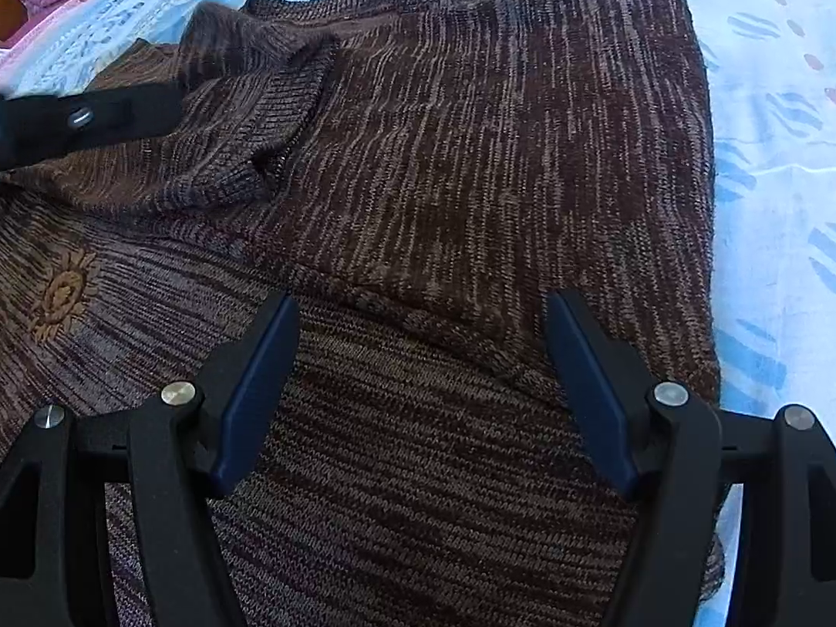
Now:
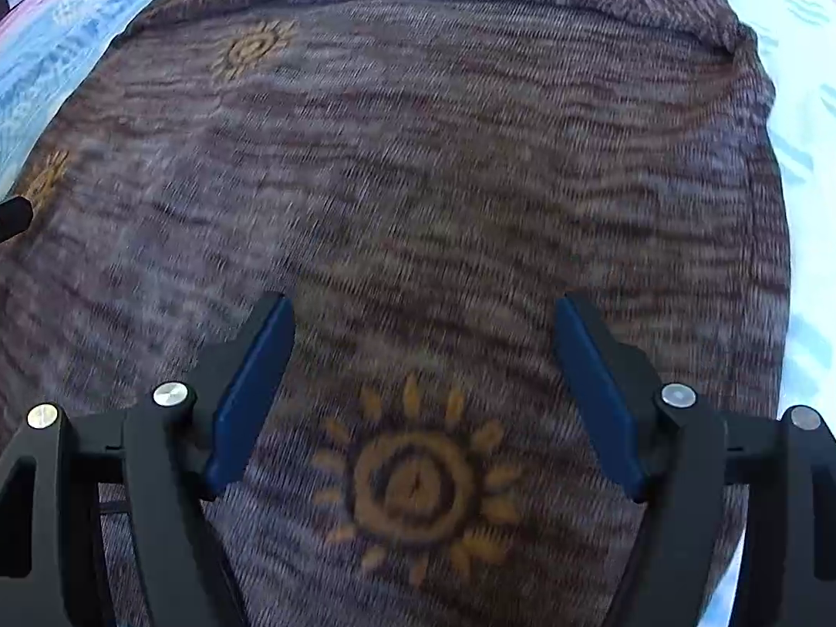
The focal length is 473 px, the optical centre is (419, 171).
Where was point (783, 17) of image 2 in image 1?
[814, 289]
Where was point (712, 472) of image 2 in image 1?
on the gripper
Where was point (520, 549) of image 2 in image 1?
on the gripper
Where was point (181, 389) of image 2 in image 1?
on the gripper
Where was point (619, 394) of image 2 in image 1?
on the gripper
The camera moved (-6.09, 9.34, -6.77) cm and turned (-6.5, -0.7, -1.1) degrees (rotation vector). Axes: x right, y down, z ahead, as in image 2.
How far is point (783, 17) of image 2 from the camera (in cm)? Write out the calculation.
In image 1: (814, 289)
Lens distortion: too large to triangulate
Depth by eye ≈ 15.9 cm
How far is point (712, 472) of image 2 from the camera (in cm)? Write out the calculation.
In image 1: it moves with the camera, so can't triangulate
Depth by eye ≈ 4.8 cm
